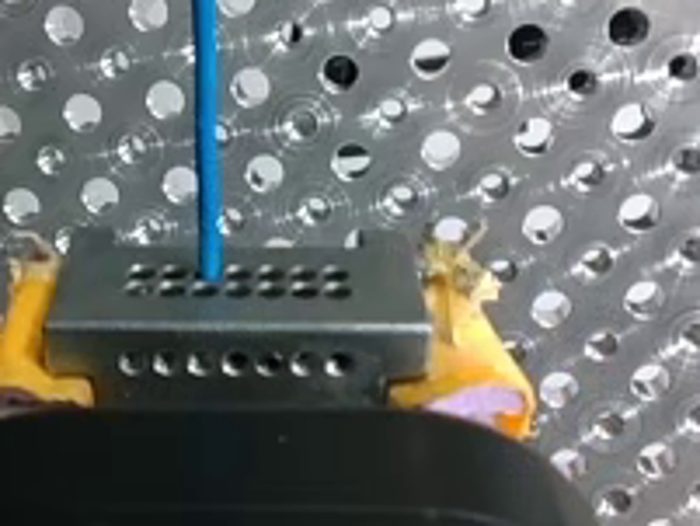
Which of the point at (168, 416) and the point at (343, 391) is the camera farther from? Tell me briefly.
Answer:
The point at (343, 391).
Has the grey connector at (235, 315) got more than 70 millimetres of space between it and the camera?
Answer:
yes
So how far away from us is the point at (632, 151) in this picture? Tell me briefly.
Answer:
235 millimetres from the camera.
Tell me the distance between the point at (444, 60) and the grey connector at (235, 315). Tell me briefly.
Answer:
About 128 millimetres, straight-line.
I need to know if the point at (506, 196) is closer than 110 millimetres to the camera.
Answer:
no
From where this photo was taken, how far away is the point at (555, 419)? Tell me briefly.
Answer:
Roughly 255 millimetres.
